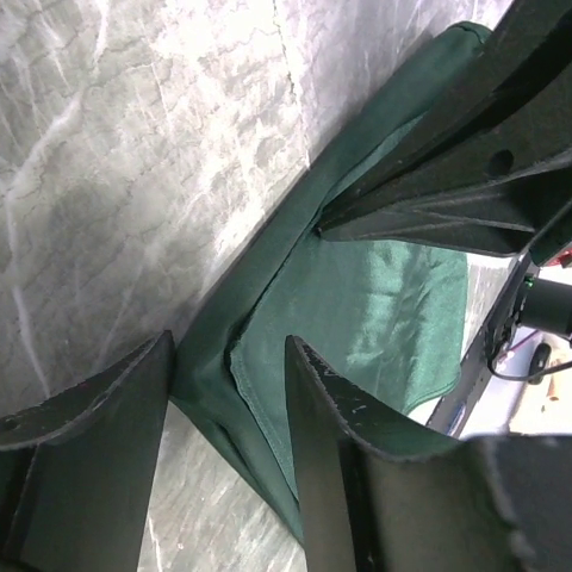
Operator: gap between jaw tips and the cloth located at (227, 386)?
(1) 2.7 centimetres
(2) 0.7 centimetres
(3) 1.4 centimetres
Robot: 1
